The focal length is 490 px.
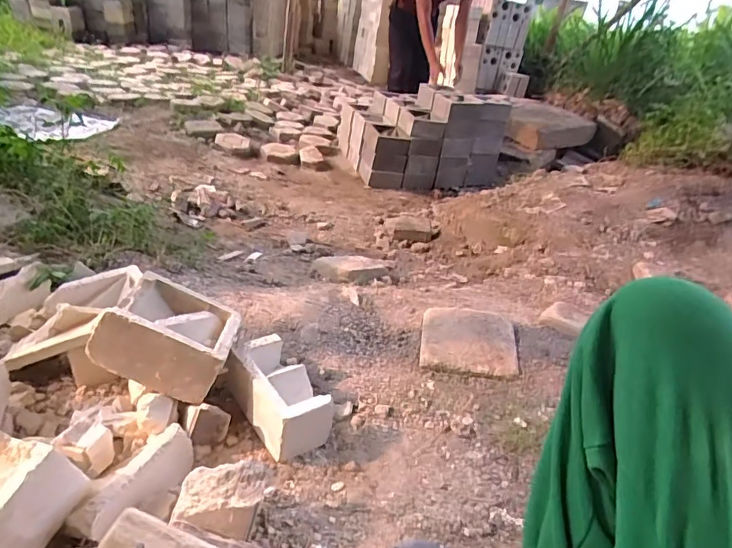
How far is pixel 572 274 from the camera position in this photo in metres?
1.508

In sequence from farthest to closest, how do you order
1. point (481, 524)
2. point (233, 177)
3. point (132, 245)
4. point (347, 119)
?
point (347, 119) → point (233, 177) → point (132, 245) → point (481, 524)

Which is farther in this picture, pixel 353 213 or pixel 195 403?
pixel 353 213

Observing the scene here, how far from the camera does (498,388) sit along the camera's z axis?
96.4 centimetres

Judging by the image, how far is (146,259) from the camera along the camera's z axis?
1.225 metres

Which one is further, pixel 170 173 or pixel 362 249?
pixel 170 173

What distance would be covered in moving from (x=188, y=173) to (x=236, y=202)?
31.2 cm

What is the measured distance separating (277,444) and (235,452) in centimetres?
8.6

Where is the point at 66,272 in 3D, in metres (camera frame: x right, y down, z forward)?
(-0.657, -0.003, 1.064)

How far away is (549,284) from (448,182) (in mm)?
1486

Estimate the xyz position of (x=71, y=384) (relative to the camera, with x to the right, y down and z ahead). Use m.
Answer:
(-0.528, 0.198, 0.874)

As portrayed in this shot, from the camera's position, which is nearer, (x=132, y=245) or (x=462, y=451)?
(x=462, y=451)

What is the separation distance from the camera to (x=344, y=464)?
31.91 inches

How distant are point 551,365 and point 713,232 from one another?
46.77 inches

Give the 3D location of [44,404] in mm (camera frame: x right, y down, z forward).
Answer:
(-552, 225, 839)

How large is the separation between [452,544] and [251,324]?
58.8cm

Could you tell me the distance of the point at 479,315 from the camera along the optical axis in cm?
110.1

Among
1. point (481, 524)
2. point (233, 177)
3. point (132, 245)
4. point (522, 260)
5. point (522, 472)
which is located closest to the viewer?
point (481, 524)

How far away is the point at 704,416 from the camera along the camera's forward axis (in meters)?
0.373

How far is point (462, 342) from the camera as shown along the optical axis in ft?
3.390

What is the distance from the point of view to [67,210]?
1.297m

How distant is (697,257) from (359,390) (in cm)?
133.6

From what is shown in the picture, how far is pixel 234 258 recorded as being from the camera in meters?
1.733
